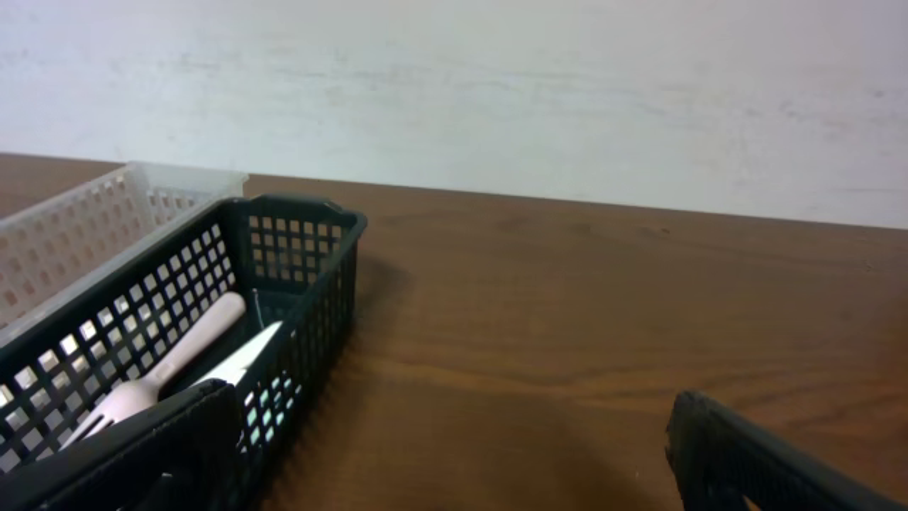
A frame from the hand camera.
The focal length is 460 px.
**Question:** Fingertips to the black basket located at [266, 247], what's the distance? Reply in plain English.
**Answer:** The gap between the jaw tips and the black basket is about 12.9 inches.

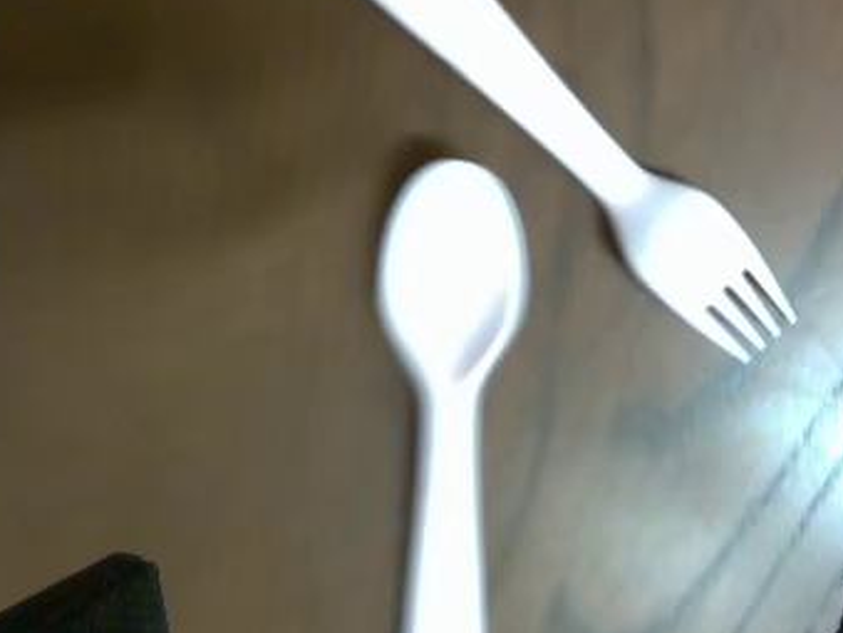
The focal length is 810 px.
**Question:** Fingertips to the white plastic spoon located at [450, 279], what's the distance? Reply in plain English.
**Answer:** The gap between the jaw tips and the white plastic spoon is about 4.2 inches.

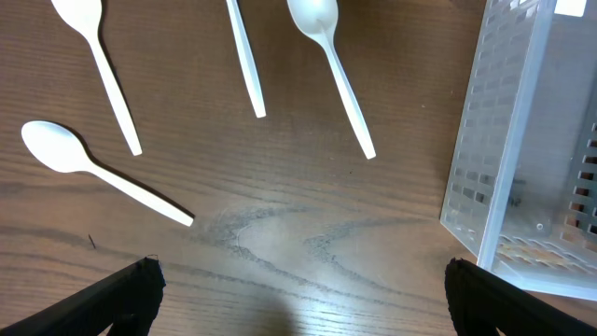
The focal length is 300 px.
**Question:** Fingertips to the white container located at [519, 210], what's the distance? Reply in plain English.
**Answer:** The gap between the jaw tips and the white container is about 10.3 inches.

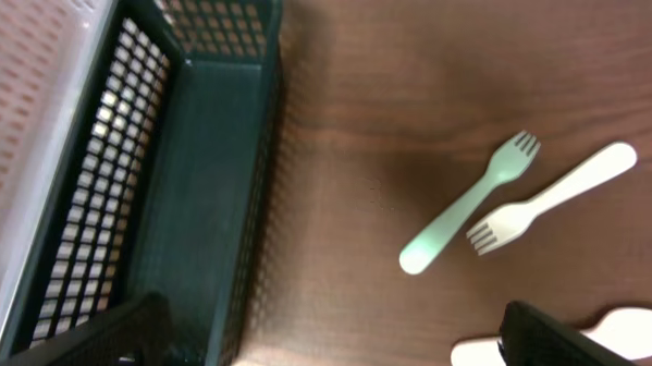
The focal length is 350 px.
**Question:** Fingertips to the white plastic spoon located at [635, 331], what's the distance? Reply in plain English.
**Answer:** The gap between the jaw tips and the white plastic spoon located at [635, 331] is about 11.0 inches.

